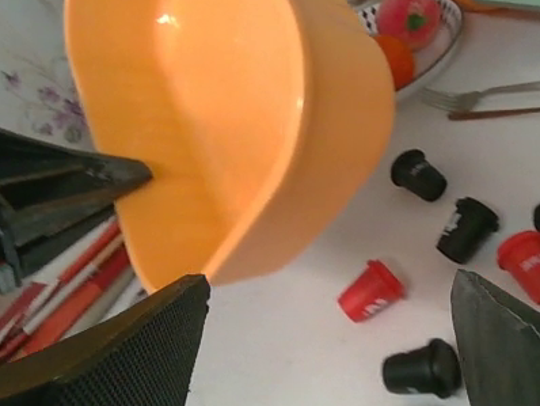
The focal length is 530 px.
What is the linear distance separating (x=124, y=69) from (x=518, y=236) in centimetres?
28.1

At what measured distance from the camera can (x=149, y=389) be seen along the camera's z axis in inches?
4.24

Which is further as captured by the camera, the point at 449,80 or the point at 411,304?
the point at 449,80

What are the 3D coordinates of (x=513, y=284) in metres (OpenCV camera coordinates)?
(0.165, 0.055, 0.344)

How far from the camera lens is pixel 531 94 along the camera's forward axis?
45.8 centimetres

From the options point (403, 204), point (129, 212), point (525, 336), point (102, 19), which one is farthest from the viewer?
point (403, 204)

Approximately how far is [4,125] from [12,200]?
1.465 ft

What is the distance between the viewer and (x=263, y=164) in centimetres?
31.0

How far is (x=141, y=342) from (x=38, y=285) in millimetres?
606

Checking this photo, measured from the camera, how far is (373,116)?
21.2 centimetres

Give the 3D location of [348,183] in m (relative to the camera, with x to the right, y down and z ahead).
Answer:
(0.032, -0.008, 0.219)

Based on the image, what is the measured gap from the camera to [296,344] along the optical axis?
16.14 inches

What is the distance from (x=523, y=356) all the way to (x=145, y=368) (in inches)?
2.81

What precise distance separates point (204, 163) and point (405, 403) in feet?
0.66

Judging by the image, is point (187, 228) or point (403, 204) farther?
point (403, 204)

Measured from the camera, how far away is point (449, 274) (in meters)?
0.38

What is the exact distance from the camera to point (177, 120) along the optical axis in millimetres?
362

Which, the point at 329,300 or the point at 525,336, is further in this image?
the point at 329,300

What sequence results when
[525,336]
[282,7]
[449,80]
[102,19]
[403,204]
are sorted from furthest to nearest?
[449,80] → [403,204] → [102,19] → [282,7] → [525,336]

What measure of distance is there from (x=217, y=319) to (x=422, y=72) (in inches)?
11.78

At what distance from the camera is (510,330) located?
0.312 ft

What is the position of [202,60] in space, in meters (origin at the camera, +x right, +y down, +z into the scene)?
(-0.043, -0.093, 0.359)

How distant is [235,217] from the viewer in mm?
315
